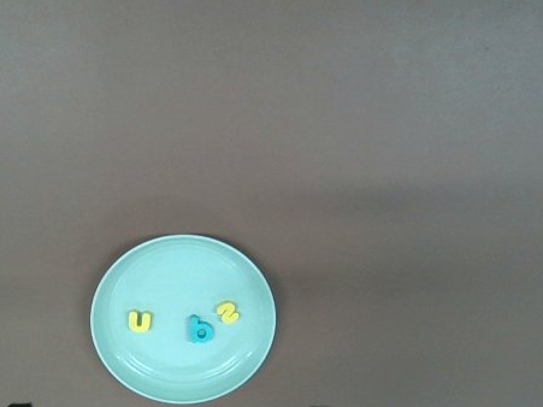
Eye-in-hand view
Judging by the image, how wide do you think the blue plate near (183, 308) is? 19.7 cm
